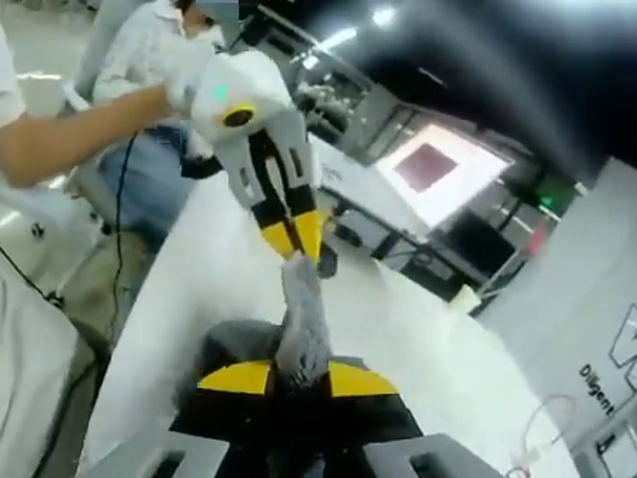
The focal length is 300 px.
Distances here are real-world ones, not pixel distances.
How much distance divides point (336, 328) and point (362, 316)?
0.088 metres

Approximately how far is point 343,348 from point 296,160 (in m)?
0.239

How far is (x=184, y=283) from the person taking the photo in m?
0.275

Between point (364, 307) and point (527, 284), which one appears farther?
point (527, 284)

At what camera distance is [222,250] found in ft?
1.183

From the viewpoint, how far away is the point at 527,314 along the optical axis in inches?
82.11

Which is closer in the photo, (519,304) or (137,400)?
(137,400)

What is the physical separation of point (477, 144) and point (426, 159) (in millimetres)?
129

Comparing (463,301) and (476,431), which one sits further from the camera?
(463,301)

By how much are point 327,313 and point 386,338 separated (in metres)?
0.118

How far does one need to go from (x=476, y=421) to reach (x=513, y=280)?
237.7cm

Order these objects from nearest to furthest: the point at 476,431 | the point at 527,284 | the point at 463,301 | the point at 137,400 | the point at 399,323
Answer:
the point at 137,400 → the point at 476,431 → the point at 399,323 → the point at 463,301 → the point at 527,284

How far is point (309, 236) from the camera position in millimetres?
247

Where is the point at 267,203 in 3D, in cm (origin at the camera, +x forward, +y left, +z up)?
(25.2, 4.2, 3.0)

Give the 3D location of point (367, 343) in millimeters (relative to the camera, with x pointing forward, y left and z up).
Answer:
(409, -72, -147)

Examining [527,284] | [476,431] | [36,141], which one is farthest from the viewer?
[527,284]

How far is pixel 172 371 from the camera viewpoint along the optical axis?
193 mm

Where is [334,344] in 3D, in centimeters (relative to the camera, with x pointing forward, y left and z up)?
(35.8, -2.2, -13.0)

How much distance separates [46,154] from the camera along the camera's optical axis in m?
0.236

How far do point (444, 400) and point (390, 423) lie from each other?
44.1 centimetres

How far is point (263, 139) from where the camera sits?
0.252 meters

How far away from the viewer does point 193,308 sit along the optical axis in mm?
258

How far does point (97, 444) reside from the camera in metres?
0.112
